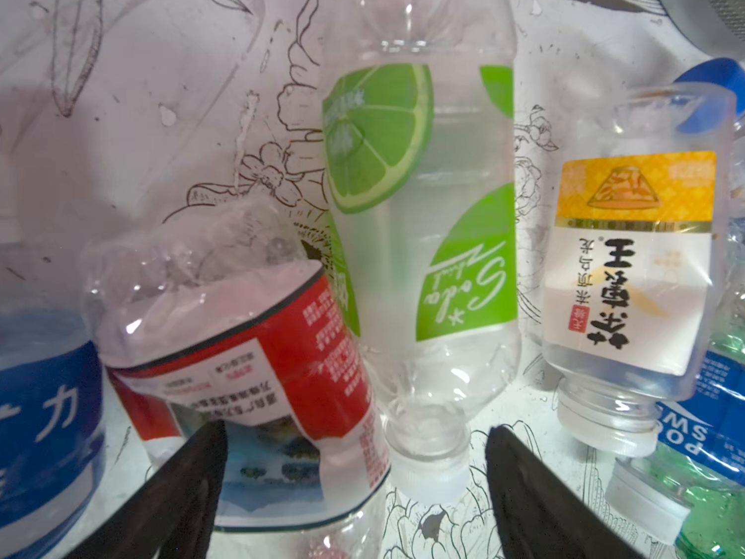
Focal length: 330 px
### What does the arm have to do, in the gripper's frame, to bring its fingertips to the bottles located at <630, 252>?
4.6 in to the right / 1.0 in up / 2.5 in forward

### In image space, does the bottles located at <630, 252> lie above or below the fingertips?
above

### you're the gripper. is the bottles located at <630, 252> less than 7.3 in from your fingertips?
yes

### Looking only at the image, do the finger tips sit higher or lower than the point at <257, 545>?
higher

